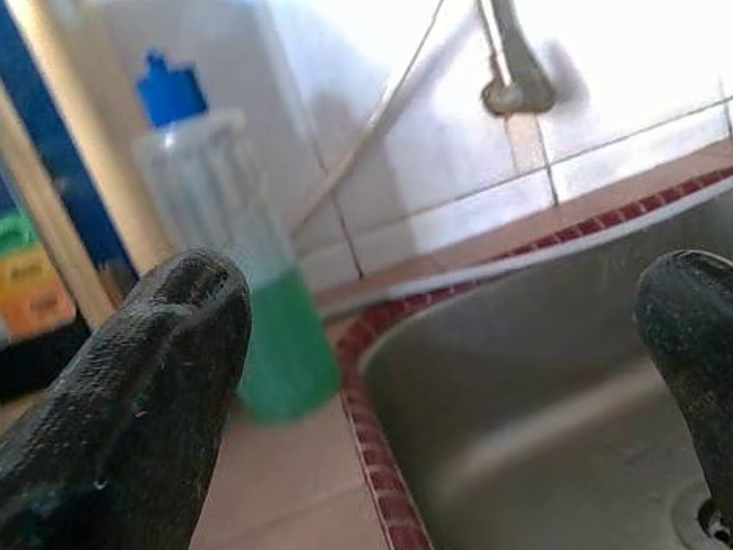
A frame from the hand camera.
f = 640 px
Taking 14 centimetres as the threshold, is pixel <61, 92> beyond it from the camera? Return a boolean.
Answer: true
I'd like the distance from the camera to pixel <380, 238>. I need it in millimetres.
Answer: 554 millimetres
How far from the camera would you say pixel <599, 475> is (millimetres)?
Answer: 474 millimetres
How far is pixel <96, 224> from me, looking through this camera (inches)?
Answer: 12.9 inches
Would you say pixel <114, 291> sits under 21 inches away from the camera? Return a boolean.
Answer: true
